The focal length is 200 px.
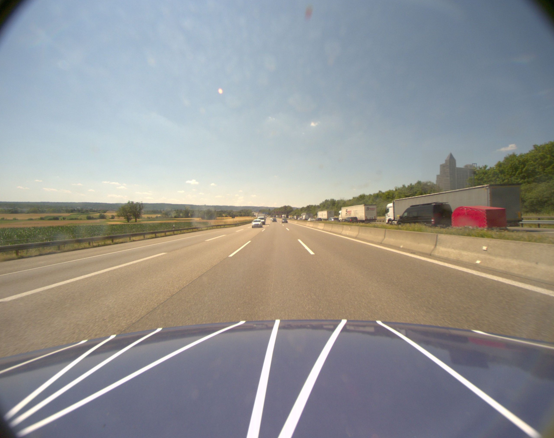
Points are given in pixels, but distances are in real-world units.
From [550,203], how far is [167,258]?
45.1 m

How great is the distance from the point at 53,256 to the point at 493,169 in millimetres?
62837

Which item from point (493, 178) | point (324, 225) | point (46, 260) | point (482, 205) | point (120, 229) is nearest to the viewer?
point (46, 260)

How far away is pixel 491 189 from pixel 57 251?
3214 cm

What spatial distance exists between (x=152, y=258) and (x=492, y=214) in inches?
826

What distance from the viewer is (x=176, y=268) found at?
24.0 feet

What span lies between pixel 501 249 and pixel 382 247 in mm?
5103

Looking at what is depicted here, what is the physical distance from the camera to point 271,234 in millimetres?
20354

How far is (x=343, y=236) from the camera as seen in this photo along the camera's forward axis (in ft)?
54.0

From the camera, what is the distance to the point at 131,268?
7571mm

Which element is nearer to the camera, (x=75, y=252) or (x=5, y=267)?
(x=5, y=267)

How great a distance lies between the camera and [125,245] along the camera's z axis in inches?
625

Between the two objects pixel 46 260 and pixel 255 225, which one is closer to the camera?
pixel 46 260

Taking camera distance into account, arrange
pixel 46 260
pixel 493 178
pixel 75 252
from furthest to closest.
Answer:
pixel 493 178
pixel 75 252
pixel 46 260

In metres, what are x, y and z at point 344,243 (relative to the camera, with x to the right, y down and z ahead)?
(4.16, 1.51, 12.05)

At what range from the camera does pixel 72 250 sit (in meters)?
13.0

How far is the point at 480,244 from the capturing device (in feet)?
18.1

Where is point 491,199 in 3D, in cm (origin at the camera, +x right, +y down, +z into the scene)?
(1779, -161, 1619)

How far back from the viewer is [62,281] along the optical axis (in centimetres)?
606

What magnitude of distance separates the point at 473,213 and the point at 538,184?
29.4 m

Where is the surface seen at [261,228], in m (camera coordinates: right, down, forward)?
(-2.54, 1.68, 32.86)

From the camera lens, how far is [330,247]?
35.1 ft

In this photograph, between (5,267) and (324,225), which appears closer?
(5,267)
